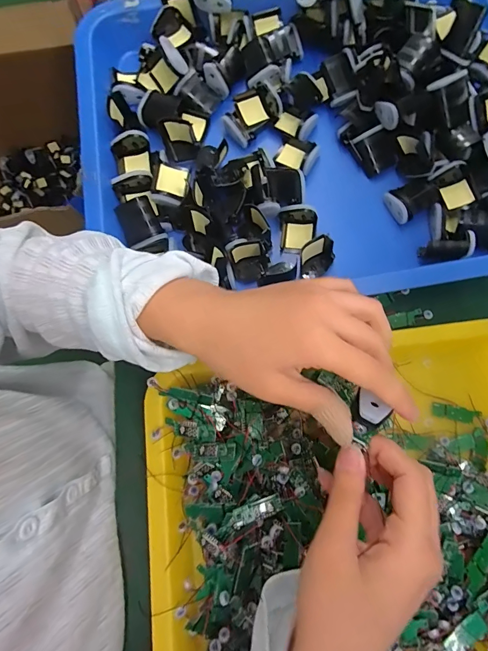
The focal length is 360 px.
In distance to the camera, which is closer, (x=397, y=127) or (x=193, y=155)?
(x=397, y=127)

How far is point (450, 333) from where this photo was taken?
0.935ft

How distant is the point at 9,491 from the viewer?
0.783ft

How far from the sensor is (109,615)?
27.6 centimetres

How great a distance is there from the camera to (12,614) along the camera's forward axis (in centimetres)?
21.5

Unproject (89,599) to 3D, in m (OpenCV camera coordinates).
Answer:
(-0.097, 0.177, 0.263)

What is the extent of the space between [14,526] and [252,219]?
0.27m

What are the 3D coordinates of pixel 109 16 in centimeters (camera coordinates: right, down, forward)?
(-13.0, -31.0, 35.7)

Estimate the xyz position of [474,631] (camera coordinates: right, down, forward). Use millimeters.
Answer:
(167, 216, 251)

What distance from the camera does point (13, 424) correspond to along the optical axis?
26.8cm

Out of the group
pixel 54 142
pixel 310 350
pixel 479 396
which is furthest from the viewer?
pixel 54 142

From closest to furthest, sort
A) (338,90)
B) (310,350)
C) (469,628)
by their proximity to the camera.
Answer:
(310,350) < (469,628) < (338,90)

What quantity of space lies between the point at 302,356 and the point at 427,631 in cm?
24.0

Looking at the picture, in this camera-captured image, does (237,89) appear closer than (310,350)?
No

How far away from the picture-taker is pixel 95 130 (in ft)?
1.11

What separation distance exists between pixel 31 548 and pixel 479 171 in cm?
44.9

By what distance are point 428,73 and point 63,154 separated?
1083 millimetres

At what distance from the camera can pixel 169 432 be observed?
300 millimetres

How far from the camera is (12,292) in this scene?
0.877 feet

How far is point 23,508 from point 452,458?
0.31 metres

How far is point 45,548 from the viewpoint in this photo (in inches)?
9.70

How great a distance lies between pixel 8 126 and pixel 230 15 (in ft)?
2.98
